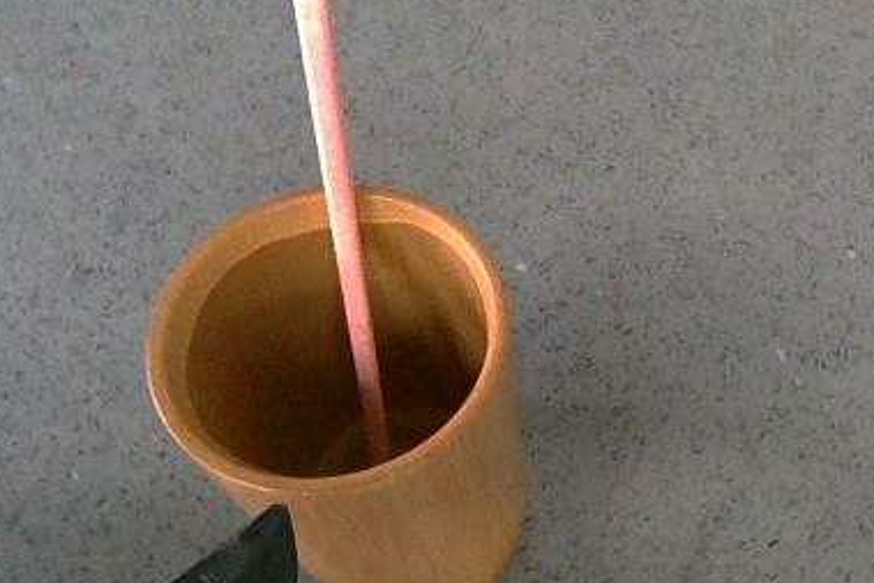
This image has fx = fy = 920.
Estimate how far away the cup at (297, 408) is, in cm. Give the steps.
Physical size ~ 7.8 cm
Edge pixels: (163, 421), (515, 389)
Size in pixels = sqrt((515 - 163)**2 + (421 - 389)**2) = 353 px
Depth = focal length * physical size / size in pixels = 920 * 7.8 / 353 = 20.3 cm
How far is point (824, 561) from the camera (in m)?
0.318
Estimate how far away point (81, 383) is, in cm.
34.9
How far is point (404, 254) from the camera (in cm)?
24.2
